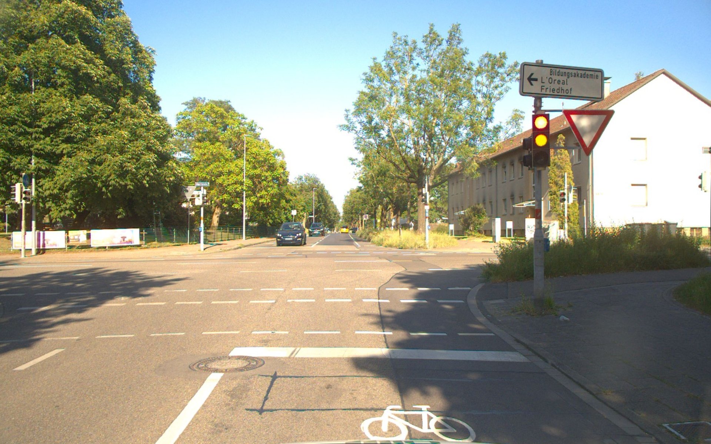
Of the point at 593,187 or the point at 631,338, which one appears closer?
the point at 631,338

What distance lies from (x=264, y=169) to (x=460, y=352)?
47.2m

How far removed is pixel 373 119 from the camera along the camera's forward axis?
39.0m

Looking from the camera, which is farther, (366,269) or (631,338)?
(366,269)

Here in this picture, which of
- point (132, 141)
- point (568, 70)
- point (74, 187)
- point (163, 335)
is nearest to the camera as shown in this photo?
point (163, 335)

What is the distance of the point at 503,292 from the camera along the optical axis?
12179mm

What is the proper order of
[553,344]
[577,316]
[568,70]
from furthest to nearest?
[568,70] > [577,316] > [553,344]

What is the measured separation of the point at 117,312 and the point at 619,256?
11145mm

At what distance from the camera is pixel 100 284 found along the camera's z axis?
1513cm

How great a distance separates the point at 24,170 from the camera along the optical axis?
29.0 m

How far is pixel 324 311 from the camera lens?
9.90 metres

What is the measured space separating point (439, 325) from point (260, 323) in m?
2.62

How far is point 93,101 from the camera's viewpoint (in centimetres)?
2987

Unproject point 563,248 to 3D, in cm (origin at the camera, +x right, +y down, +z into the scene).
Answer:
(489, 69, 1450)

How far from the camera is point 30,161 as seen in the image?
29.5 m

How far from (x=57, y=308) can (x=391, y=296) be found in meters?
6.22

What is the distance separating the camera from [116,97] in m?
33.2

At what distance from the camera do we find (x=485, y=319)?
9.36m

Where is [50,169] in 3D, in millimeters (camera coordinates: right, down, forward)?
(-15325, -2309, 29478)

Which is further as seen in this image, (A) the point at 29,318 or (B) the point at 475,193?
(B) the point at 475,193

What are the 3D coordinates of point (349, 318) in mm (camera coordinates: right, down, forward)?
(-194, 1485, 9330)

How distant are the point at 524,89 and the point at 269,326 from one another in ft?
17.6

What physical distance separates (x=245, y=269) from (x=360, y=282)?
5.71m
